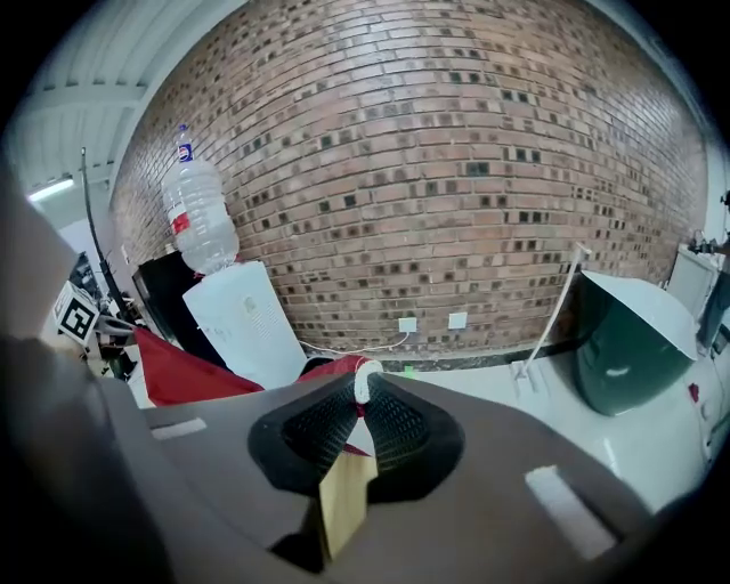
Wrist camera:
In camera coordinates, the spot at pixel (207, 337) has a depth of 25 inches.
Comparing the spot at pixel (399, 383) and the spot at pixel (327, 288), the smaller distance from the camera belongs to the spot at pixel (399, 383).
The spot at pixel (477, 291) appears at a camera distance of 28 inches.
From the viewpoint of this photo, the spot at pixel (308, 334) is 41 inches away.
In the real scene, the spot at pixel (489, 324) and the spot at pixel (414, 322) are separated by 16 inches, point to point.
Relative to the camera, the spot at pixel (489, 324) sits at a depth of 30 inches.
distance from the spot at pixel (308, 334) to the spot at pixel (207, 337) is roughly 22 inches
